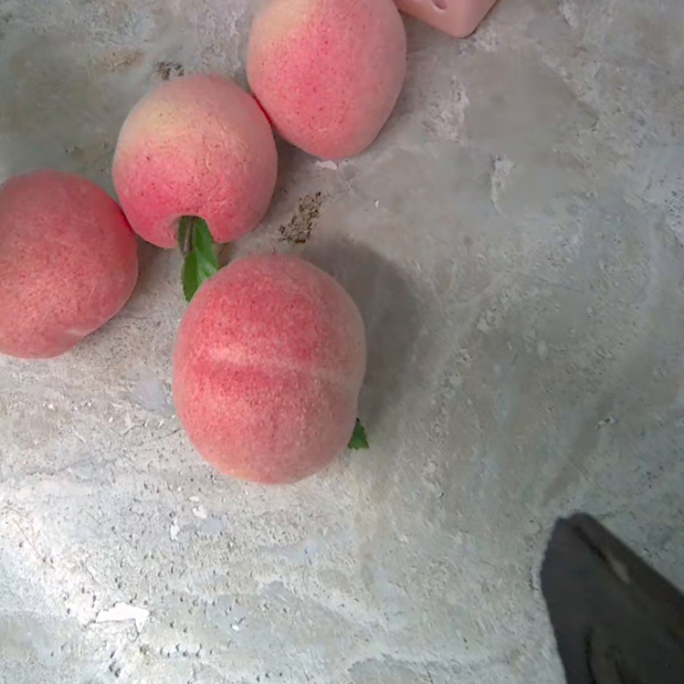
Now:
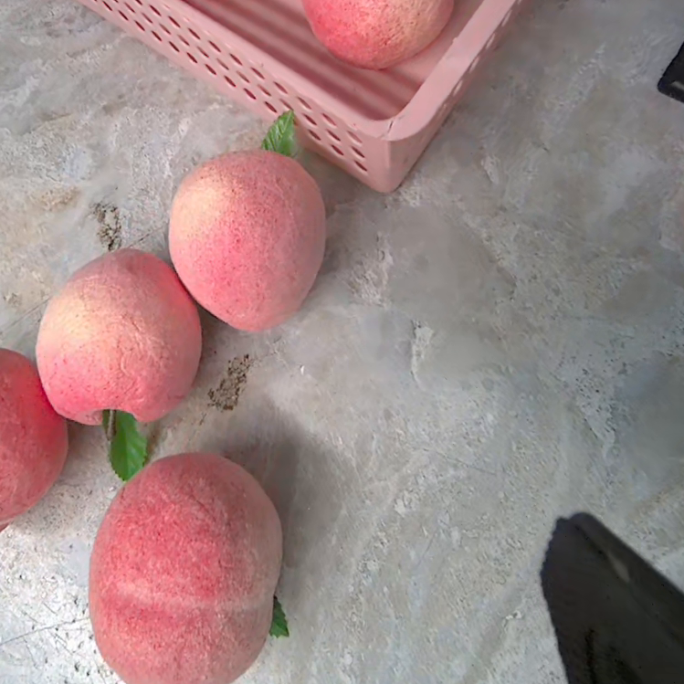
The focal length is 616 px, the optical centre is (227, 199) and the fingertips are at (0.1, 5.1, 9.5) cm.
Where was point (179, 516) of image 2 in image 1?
[273, 286]
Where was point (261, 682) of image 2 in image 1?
[341, 492]
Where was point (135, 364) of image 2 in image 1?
[220, 162]
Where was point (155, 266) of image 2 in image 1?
[234, 86]
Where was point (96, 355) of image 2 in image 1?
[181, 150]
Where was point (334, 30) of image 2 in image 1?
out of view
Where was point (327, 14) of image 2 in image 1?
out of view
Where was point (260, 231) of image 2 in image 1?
[348, 34]
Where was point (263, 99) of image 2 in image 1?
out of view
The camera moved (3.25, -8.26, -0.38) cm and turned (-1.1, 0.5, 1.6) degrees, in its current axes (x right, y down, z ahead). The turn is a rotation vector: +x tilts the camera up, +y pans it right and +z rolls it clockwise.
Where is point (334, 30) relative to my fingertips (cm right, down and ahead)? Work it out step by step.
In image 1: out of view, so can't triangulate
Depth by eye ~ 30.4 cm
Right of the camera ~ 5.3 cm
Down from the camera ~ -7.8 cm
Offset = (right, down, depth) - fingertips = (5.3, -7.8, 30.4) - (0.1, 5.1, 9.5) = (5.2, -12.9, 20.9) cm
Would the fingertips close on that exact spot? no
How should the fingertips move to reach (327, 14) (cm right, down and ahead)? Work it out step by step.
In image 1: out of view, so can't triangulate
Depth by eye ~ 30.3 cm
Right of the camera ~ 4.9 cm
Down from the camera ~ -8.5 cm
Offset = (right, down, depth) - fingertips = (4.9, -8.5, 30.3) - (0.1, 5.1, 9.5) = (4.8, -13.6, 20.8) cm
Would the fingertips close on that exact spot? no
